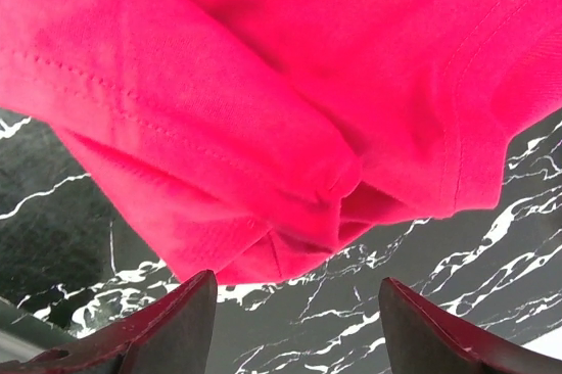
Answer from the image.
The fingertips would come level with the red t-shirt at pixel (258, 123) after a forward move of 3.2 cm.
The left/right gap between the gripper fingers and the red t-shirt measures 1.2 cm to the left.
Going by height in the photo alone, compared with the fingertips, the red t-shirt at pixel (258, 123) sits higher.
